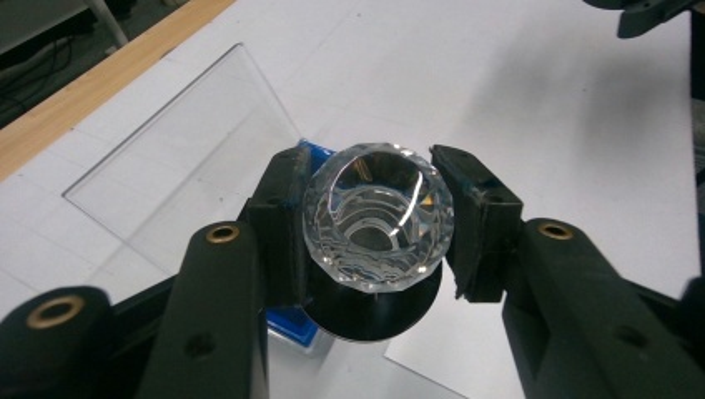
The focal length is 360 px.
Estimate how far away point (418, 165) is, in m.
0.096
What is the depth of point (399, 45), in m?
0.380
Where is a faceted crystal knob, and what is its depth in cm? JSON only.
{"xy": [378, 200], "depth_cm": 9.7}
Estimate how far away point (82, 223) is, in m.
0.268
